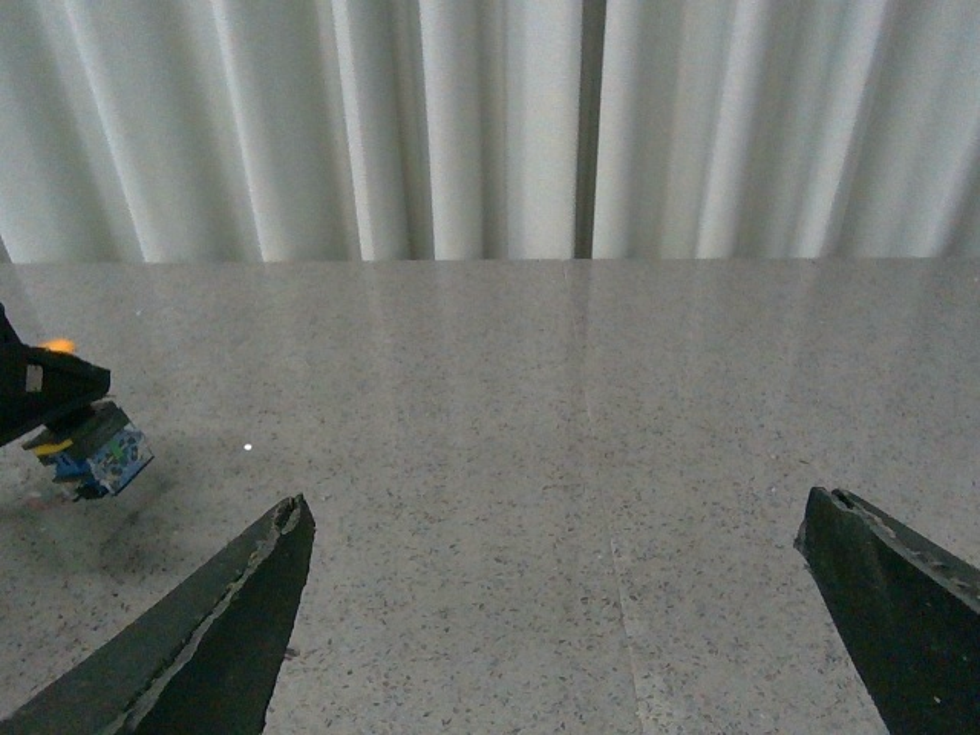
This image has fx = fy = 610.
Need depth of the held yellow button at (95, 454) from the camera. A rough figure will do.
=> 307 mm
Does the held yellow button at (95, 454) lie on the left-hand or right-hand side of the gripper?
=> left
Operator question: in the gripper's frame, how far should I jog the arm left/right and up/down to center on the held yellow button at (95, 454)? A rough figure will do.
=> left: 209 mm and down: 119 mm
